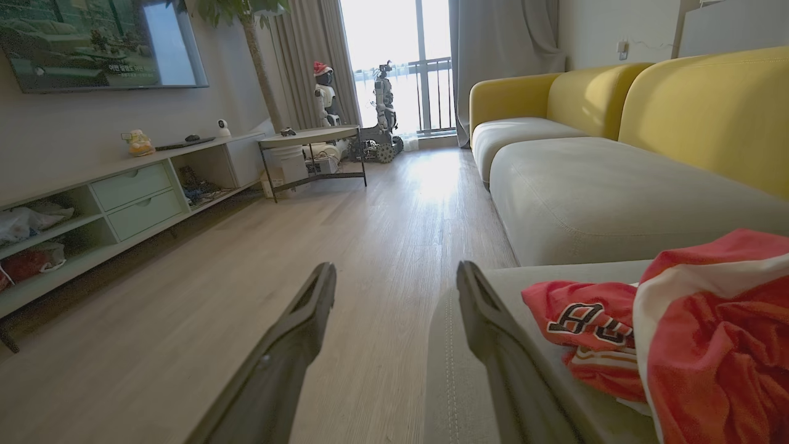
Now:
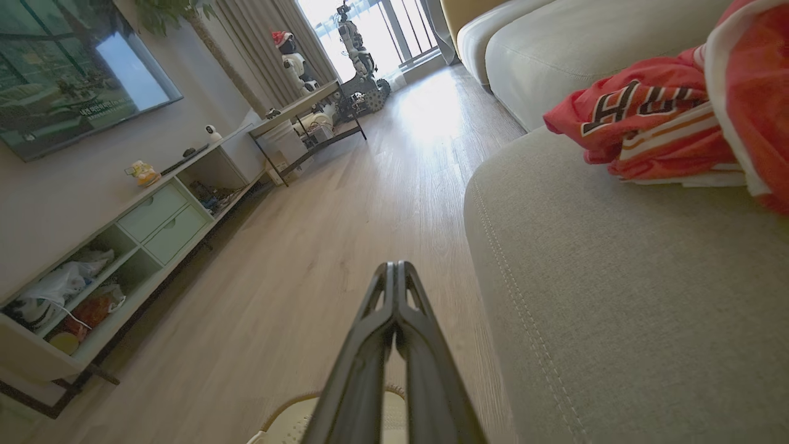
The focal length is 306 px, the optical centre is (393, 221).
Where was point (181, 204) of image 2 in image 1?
[163, 186]
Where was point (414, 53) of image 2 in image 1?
[434, 126]
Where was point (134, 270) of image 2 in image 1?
[86, 236]
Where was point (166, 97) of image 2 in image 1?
[193, 81]
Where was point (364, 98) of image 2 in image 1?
[377, 148]
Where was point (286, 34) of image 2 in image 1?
[327, 68]
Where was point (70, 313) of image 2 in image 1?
[1, 260]
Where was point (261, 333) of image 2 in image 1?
[191, 354]
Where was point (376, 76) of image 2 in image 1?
[394, 133]
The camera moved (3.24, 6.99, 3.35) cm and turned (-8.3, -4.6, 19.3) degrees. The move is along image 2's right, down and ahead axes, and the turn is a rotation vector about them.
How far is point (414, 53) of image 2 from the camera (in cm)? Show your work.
In image 1: (434, 126)
Lens distortion: small
Corrected for the turn = (434, 126) rotated by (8.3, 4.6, -19.3) degrees = (418, 61)
Parallax in y = 61 - 53 = 8 px, too small to triangulate
Depth by eye ≈ 363.6 cm
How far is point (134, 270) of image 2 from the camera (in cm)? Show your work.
In image 1: (86, 236)
Lens distortion: too large to triangulate
Depth by eye ≈ 157.0 cm
